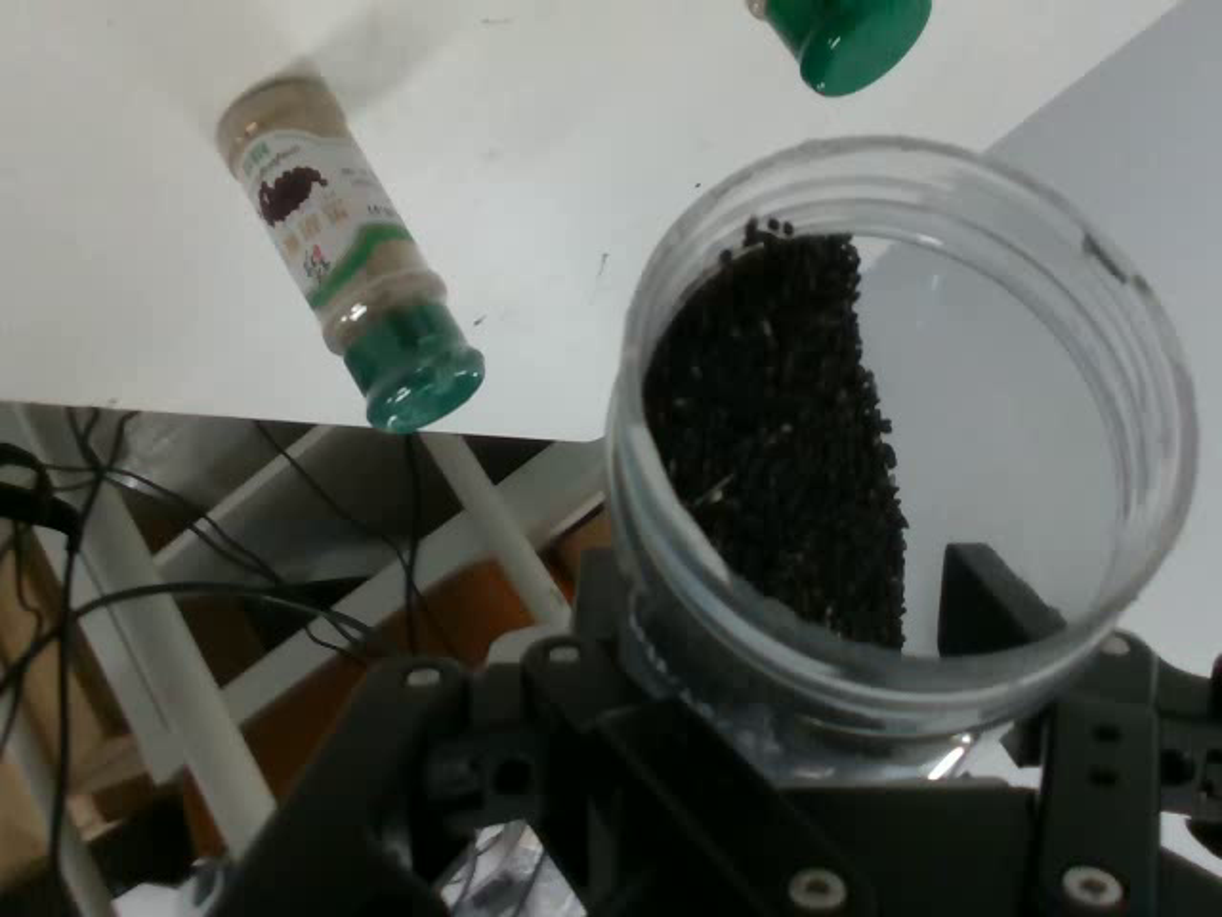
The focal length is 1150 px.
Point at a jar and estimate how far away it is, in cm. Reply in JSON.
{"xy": [350, 253], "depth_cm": 32.6}
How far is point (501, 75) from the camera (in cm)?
39.6
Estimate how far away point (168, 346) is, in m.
0.431
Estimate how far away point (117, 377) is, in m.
0.429
